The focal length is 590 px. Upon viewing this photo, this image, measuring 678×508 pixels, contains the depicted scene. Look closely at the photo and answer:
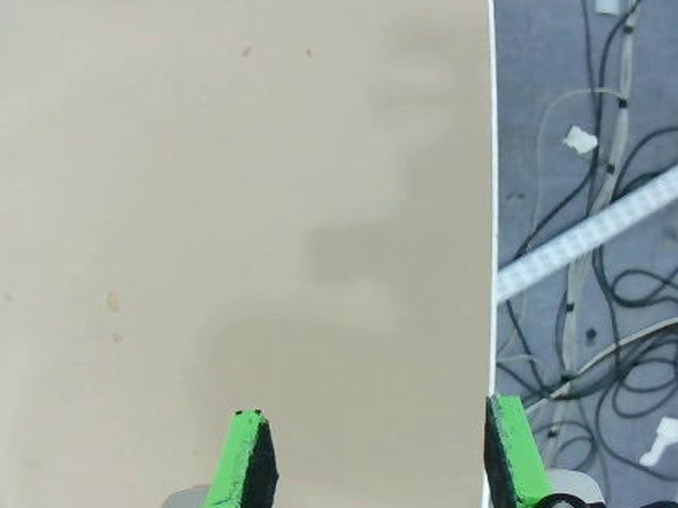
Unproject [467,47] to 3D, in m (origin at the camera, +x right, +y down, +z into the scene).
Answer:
(0.066, -0.109, 0.290)

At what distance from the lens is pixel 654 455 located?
3.645 feet

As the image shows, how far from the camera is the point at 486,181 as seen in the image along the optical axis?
0.30 metres

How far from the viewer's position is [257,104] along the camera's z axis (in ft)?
1.04

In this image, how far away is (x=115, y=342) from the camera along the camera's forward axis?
35.3 cm

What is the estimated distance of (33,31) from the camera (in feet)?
1.11

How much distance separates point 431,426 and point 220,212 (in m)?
0.17

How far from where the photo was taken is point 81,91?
0.34 m

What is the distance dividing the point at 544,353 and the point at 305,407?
35.86 inches

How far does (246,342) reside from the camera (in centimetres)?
33.4

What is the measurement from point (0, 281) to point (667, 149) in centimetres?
111.4

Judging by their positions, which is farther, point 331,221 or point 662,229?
point 662,229

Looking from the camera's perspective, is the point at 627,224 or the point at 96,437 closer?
the point at 96,437

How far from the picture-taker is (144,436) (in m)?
0.36

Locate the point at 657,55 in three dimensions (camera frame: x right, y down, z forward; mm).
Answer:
(616, -403, 997)

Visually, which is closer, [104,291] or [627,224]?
[104,291]

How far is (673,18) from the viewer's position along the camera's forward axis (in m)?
0.98

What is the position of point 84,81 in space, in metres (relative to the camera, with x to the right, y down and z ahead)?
(-0.158, -0.110, 0.335)

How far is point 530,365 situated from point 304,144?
962 millimetres

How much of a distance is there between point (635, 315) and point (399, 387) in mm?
943

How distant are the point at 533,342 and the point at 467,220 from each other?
35.82 inches
